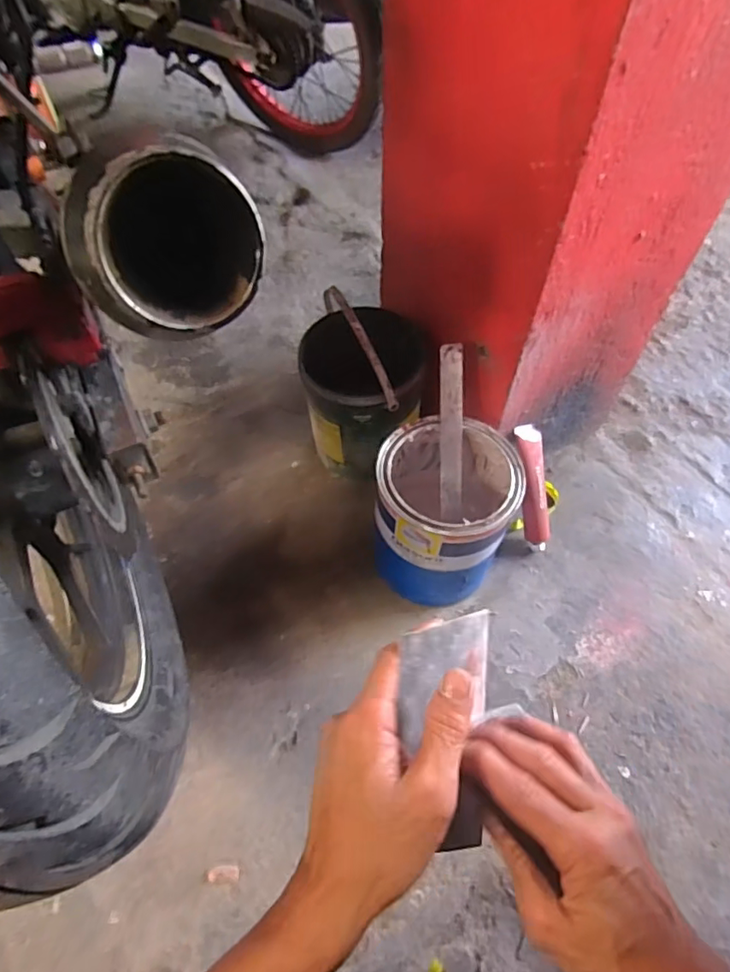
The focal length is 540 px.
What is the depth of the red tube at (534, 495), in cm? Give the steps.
Endpoints: (527, 424), (539, 551)
Physical size ≈ 18.0 cm
Size in pixels = √((539 - 527)² + (551 - 424)²) = 128 px
Depth = focal length × physical size / size in pixels = 540 × 18.0 / 128 = 75.9 cm
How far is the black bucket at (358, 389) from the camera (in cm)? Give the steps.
Endpoints: (337, 289), (337, 473)
Physical size ≈ 25.9 cm
Size in pixels = 473 - 289 = 184 px
Depth = focal length × physical size / size in pixels = 540 × 25.9 / 184 = 76.0 cm
